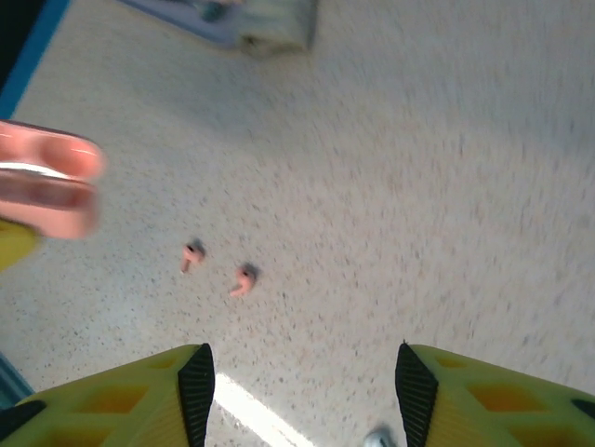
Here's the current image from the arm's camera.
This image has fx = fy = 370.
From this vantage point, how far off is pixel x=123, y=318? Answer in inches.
roughly 15.7 in
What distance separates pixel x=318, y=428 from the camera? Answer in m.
roughly 0.305 m
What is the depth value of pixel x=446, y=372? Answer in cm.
roughly 7.2 cm
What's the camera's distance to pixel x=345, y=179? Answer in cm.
roughly 33.7 cm
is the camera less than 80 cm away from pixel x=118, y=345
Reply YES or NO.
YES
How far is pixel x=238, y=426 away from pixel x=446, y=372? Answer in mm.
roughly 311 mm
